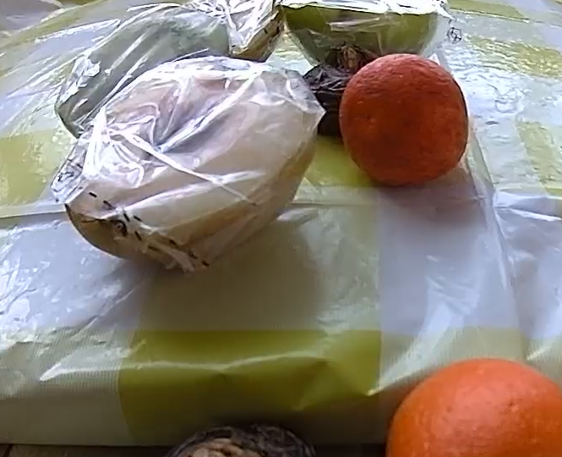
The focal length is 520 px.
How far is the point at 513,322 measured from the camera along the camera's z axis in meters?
0.108

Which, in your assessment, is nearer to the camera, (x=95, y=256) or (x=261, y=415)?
(x=261, y=415)

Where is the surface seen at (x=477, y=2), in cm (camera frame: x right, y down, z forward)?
(14.0, -18.3, 35.7)

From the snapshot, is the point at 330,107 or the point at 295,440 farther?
the point at 330,107

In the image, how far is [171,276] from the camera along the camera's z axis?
13.0 cm

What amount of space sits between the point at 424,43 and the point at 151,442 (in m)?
0.171

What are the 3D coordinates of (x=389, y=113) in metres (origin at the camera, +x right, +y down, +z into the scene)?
(0.028, -0.032, 0.137)

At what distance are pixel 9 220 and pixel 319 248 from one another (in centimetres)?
10.7

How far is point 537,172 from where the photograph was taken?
0.159 meters

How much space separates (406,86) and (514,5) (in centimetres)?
30.4

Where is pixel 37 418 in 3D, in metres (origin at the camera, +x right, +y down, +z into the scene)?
(-0.060, 0.041, 0.109)

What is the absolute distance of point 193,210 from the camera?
0.109m

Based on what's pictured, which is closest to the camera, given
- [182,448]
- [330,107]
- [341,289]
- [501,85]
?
[182,448]

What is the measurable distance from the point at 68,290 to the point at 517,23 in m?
0.321

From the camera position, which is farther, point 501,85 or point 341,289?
point 501,85

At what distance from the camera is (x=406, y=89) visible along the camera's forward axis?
13.5cm

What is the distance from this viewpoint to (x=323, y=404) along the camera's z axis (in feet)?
0.332

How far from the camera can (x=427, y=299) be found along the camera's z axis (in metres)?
0.116

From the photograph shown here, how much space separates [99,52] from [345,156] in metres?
0.097

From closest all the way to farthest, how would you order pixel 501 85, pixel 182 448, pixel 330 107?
1. pixel 182 448
2. pixel 330 107
3. pixel 501 85

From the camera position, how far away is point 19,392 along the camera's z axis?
0.110 metres

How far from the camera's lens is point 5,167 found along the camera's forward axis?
7.58 inches

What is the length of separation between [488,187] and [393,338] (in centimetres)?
6.8
